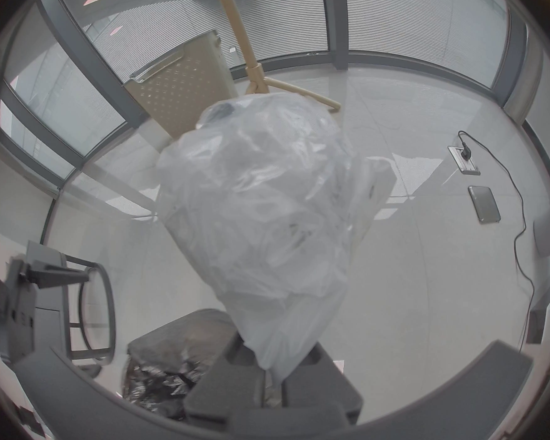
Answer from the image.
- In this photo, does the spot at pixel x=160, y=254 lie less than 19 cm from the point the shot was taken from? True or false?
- False.
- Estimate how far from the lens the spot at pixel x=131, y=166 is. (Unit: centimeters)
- ~69.4 cm.
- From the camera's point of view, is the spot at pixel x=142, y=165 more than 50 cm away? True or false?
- True.
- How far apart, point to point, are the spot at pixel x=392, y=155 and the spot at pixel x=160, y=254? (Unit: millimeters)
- ~762 mm.
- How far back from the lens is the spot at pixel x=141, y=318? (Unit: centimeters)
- ~36.6 cm.
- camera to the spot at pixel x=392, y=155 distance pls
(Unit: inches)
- ~15.4 in.
